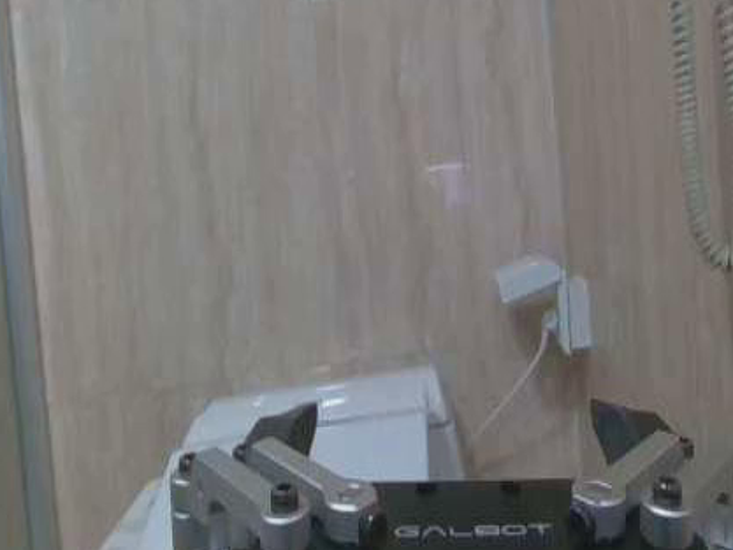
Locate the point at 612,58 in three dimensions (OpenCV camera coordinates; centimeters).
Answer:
(33.2, -21.9, 72.7)

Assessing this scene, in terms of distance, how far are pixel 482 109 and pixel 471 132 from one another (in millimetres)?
40

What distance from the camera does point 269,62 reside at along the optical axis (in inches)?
44.43

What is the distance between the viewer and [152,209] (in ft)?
3.843

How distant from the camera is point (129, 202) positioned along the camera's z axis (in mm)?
1176

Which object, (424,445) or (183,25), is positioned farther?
(183,25)

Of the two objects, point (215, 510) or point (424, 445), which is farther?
point (424, 445)

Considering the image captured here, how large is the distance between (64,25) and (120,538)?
0.759m

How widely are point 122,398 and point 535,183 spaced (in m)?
0.873

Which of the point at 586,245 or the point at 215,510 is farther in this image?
the point at 586,245

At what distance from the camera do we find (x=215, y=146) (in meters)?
1.151

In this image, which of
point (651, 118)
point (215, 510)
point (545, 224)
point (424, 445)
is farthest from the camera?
point (545, 224)

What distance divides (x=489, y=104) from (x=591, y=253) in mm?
320

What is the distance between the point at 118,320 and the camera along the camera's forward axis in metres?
1.185

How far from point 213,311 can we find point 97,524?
0.381m

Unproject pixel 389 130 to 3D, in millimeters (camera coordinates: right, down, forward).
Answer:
(47, -214, 1118)

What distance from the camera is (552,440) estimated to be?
109.6 cm

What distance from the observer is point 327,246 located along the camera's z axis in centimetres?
114.4

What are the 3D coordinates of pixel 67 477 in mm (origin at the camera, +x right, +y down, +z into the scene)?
(-579, 295, 1196)

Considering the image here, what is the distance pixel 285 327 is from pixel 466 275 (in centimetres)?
36.7

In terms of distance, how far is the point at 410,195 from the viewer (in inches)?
44.20

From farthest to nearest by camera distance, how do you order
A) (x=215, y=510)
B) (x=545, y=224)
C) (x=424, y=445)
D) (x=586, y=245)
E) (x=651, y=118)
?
(x=545, y=224) → (x=586, y=245) → (x=424, y=445) → (x=651, y=118) → (x=215, y=510)

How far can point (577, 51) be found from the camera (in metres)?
0.878
